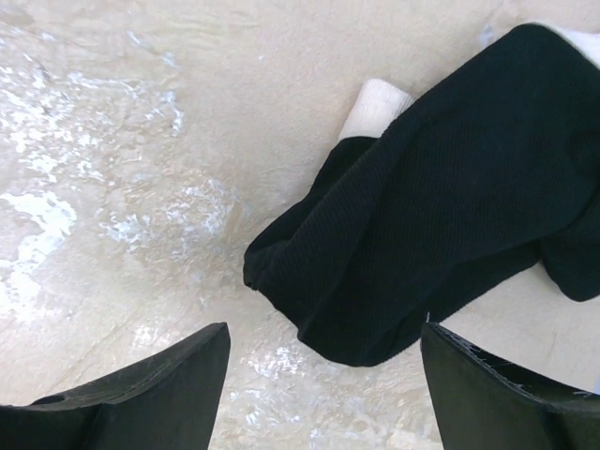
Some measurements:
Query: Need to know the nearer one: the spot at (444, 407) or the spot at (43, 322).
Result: the spot at (444, 407)
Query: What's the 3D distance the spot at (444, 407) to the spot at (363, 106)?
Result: ~15.3 cm
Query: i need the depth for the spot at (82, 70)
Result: ~20.3 cm
